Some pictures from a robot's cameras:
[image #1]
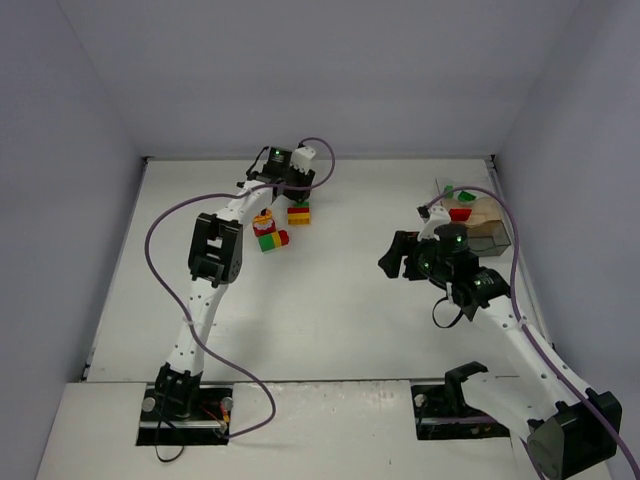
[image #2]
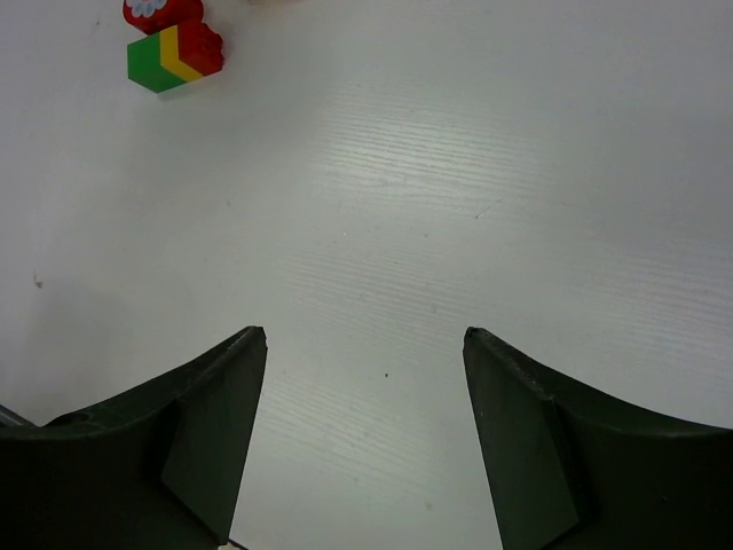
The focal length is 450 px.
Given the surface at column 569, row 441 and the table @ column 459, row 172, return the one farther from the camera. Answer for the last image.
the table @ column 459, row 172
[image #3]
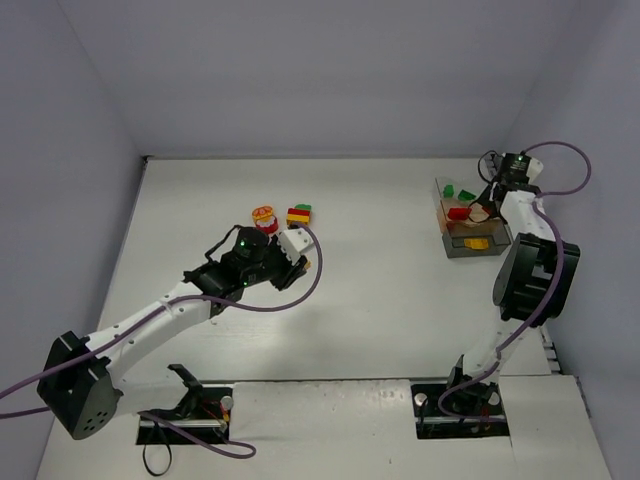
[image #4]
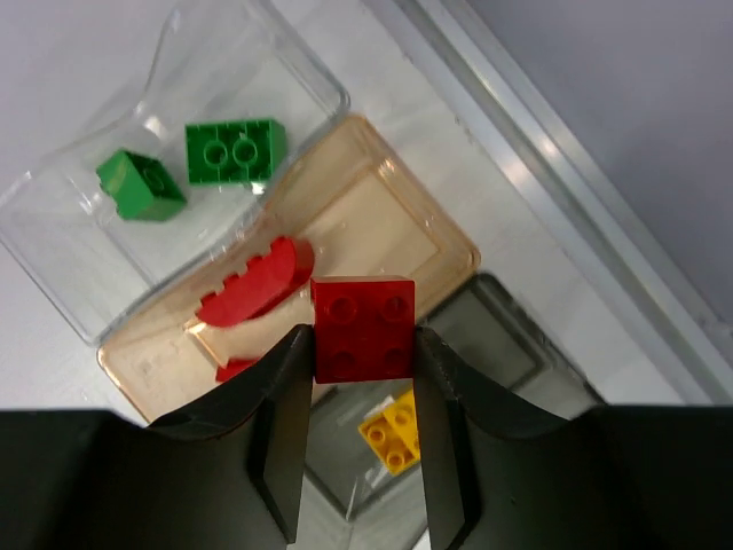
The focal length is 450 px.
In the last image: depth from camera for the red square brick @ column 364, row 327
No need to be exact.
14 centimetres
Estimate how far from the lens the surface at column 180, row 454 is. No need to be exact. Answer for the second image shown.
8 centimetres
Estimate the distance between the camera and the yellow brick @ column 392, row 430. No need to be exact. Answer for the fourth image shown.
23 centimetres
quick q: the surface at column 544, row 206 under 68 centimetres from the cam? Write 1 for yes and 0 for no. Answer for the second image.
1
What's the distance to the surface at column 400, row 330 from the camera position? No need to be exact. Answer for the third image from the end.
31 centimetres
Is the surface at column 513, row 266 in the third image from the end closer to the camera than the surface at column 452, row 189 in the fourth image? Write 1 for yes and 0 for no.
0
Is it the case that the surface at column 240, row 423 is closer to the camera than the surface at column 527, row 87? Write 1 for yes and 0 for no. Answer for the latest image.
1
